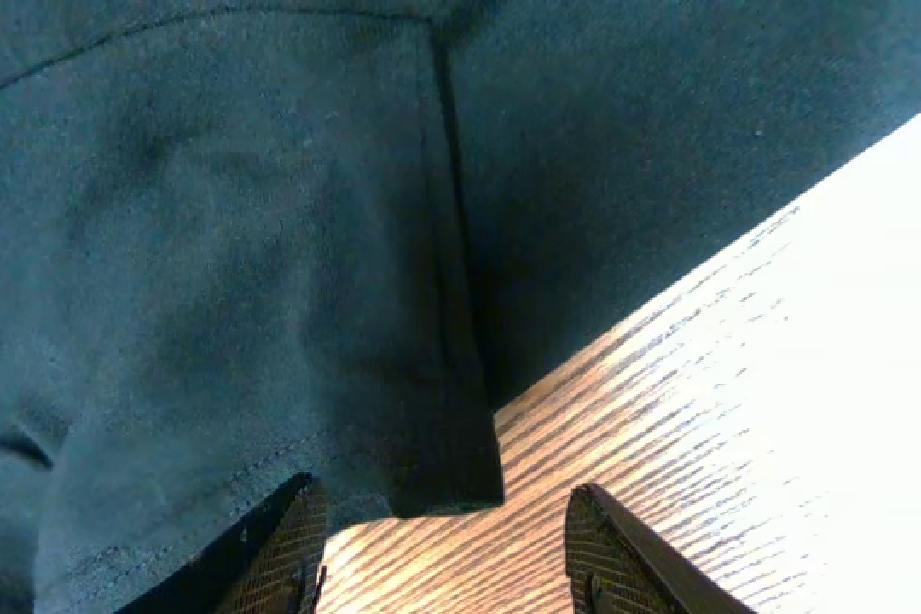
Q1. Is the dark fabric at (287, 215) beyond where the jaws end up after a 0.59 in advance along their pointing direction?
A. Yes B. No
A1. A.

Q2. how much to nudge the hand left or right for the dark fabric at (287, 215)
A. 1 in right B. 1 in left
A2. B.

